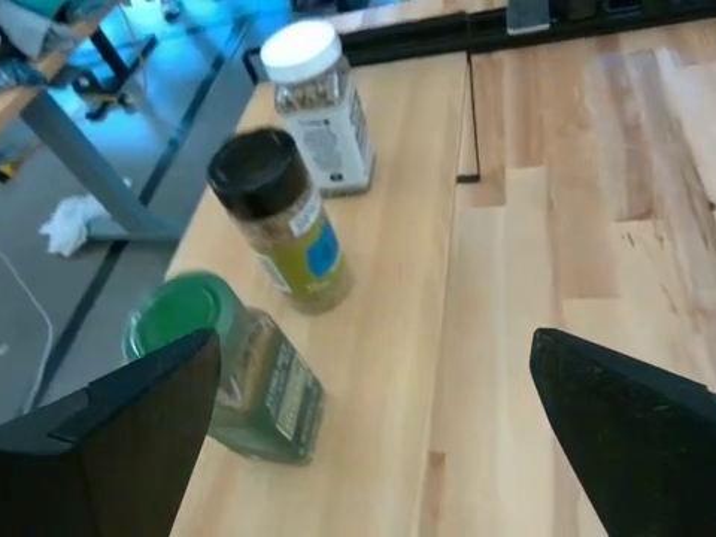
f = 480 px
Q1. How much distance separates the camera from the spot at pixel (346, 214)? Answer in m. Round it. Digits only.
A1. 0.34

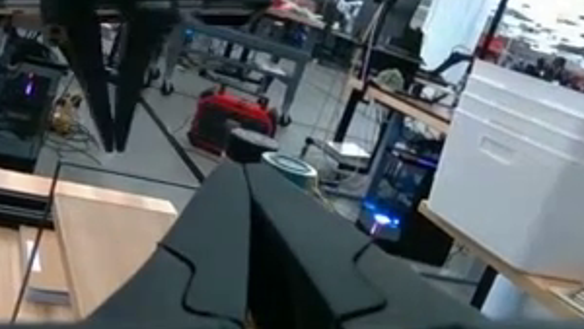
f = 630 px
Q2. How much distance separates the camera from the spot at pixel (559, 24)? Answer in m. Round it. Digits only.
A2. 3.97

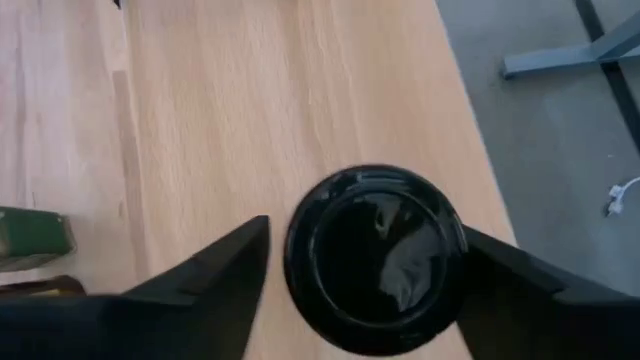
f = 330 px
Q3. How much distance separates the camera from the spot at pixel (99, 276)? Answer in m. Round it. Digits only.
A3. 0.30

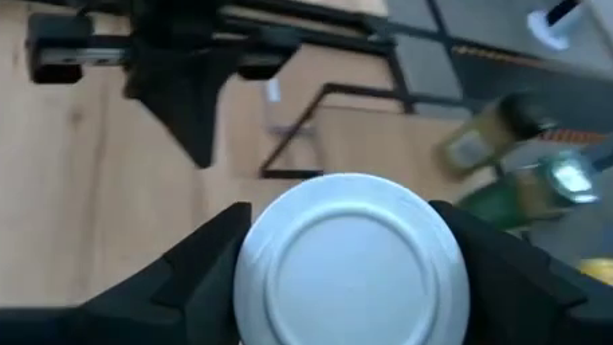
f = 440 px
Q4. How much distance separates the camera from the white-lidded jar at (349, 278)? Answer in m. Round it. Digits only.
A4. 0.08

